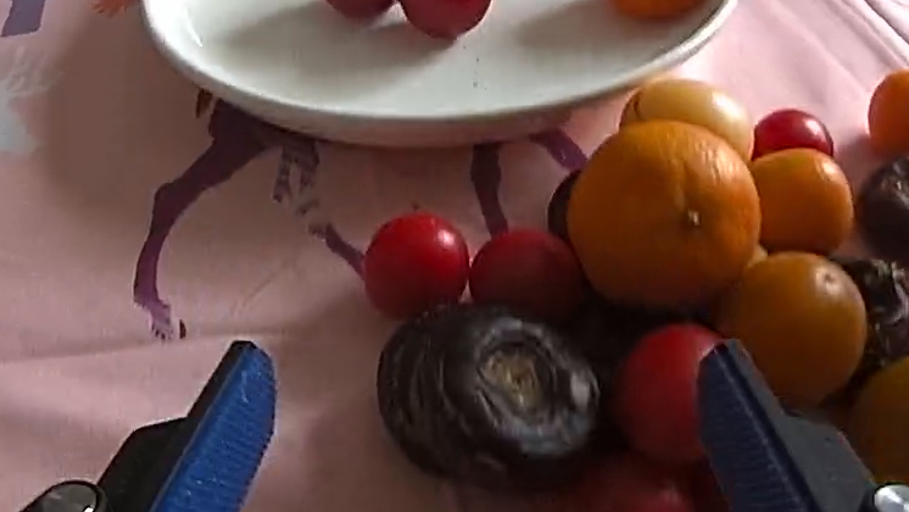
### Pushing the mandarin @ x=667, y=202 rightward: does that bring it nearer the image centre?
No.

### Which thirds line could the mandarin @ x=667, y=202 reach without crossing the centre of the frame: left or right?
Right.

